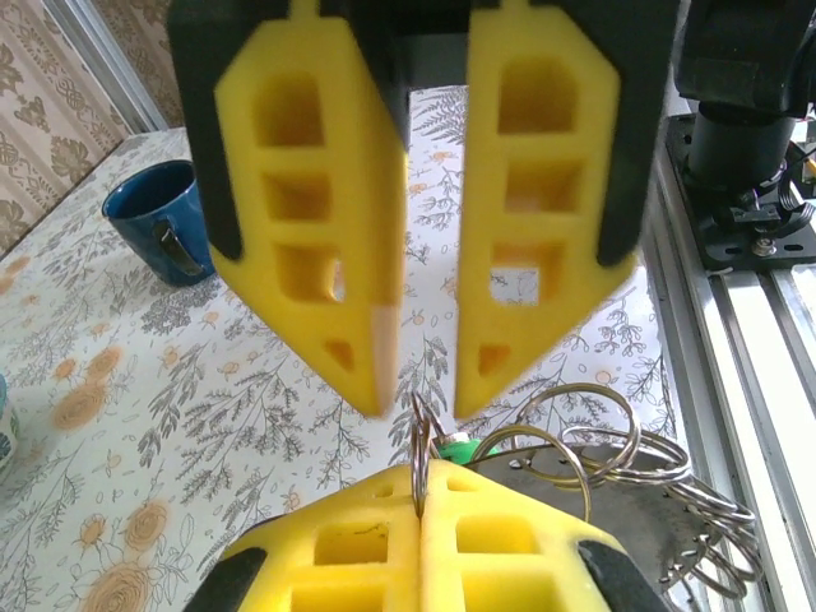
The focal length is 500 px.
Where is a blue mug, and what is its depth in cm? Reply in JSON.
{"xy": [162, 188], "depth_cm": 46.7}
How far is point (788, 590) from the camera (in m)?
0.21
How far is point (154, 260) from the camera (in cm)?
43.8
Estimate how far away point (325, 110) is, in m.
0.07
